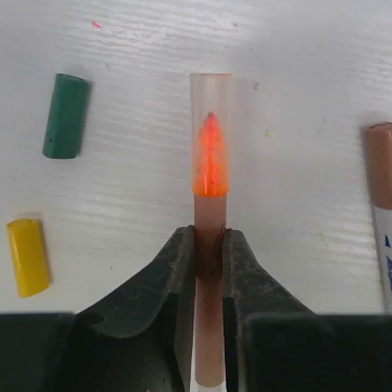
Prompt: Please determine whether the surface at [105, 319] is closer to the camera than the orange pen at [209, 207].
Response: yep

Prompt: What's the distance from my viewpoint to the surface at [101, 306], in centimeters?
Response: 8.2

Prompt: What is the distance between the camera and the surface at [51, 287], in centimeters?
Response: 18.7

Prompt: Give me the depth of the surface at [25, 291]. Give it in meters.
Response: 0.178

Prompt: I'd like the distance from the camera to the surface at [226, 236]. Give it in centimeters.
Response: 13.3

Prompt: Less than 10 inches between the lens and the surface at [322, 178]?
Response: yep

